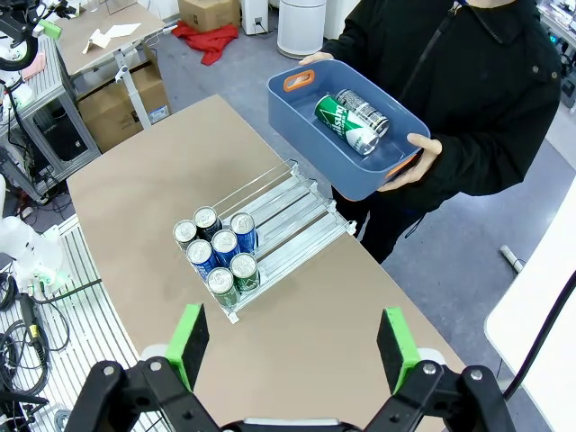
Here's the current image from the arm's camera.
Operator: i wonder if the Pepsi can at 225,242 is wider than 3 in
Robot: No
